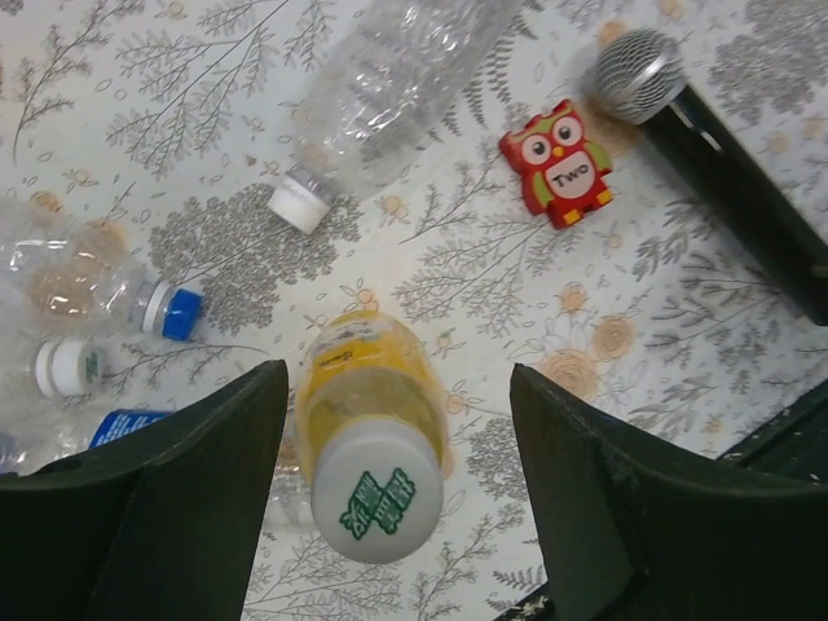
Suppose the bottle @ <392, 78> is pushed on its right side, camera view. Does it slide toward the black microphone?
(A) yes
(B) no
(B)
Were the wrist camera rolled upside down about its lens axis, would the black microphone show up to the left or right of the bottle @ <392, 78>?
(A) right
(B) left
(B)
